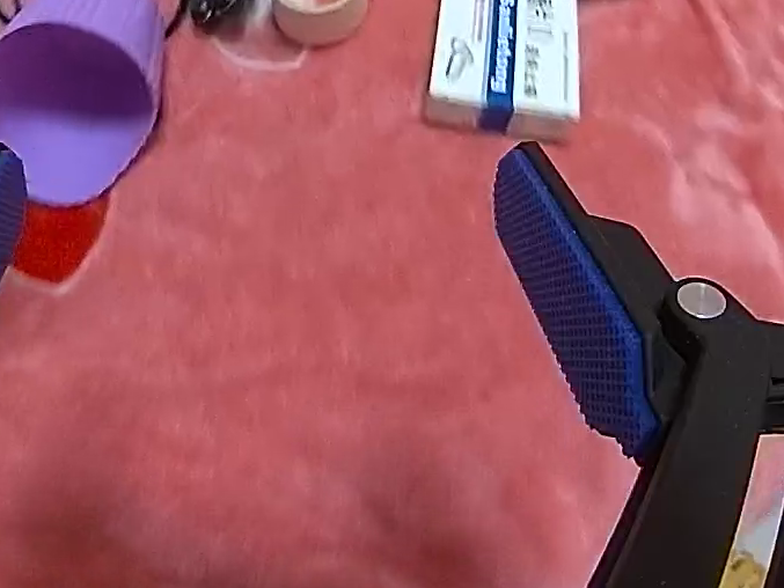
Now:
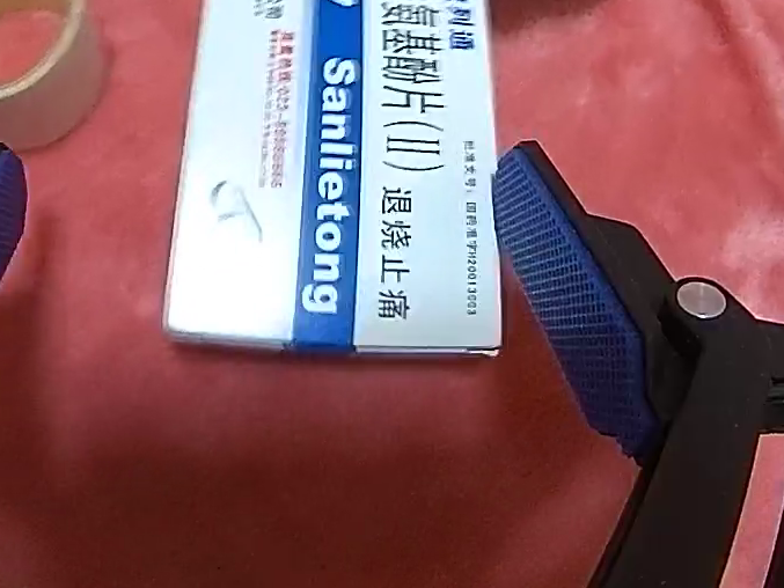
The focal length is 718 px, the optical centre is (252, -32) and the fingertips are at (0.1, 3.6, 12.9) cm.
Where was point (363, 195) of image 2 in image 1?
[517, 48]
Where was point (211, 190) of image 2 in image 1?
[450, 42]
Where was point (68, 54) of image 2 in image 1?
out of view
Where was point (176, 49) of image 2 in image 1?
out of view
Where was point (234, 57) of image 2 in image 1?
out of view
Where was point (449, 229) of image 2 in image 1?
[554, 62]
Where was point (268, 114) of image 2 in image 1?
[475, 14]
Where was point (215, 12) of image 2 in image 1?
out of view
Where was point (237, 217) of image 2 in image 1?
[462, 51]
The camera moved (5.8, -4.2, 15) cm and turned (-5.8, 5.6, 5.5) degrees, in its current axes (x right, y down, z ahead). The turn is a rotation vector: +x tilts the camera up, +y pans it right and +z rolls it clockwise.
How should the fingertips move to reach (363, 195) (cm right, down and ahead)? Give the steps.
In image 1: (517, 48)
Lens distortion: small
Without the rotation = (517, 48) rotated by (5.8, -5.6, -5.5) degrees = (442, -48)
Parallax in y = -48 - 195 = -243 px
Pixels from centre = -48 - (-32) = -16 px
Depth = (focal length * move down - pixels from centre * move ahead) / parallax = (718 * (-4.2) - (-16) * 15) / (-243) = (-3015.6 - (-240)) / (-243) = -2775.6 / (-243) = 11.4 cm
Right of the camera: about 1.8 cm
Down from the camera: about 3.8 cm
Offset = (right, down, depth) - fingertips = (1.8, 3.8, 11.4) - (0.1, 3.6, 12.9) = (1.7, 0.2, -1.5) cm
Between the fingers? yes
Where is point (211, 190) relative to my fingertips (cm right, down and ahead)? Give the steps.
In image 1: (450, 42)
Lens distortion: small
Without the rotation = (450, 42) rotated by (5.8, -5.6, -5.5) degrees = (378, -47)
Parallax in y = -47 - 190 = -237 px
Pixels from centre = -47 - (-32) = -15 px
Depth = (focal length * move down - pixels from centre * move ahead) / parallax = (718 * (-4.2) - (-15) * 15) / (-237) = (-3015.6 - (-225)) / (-237) = -2790.6 / (-237) = 11.8 cm
Right of the camera: about -0.7 cm
Down from the camera: about 3.8 cm
Offset = (right, down, depth) - fingertips = (-0.7, 3.8, 11.8) - (0.1, 3.6, 12.9) = (-0.8, 0.2, -1.1) cm
Between the fingers? yes
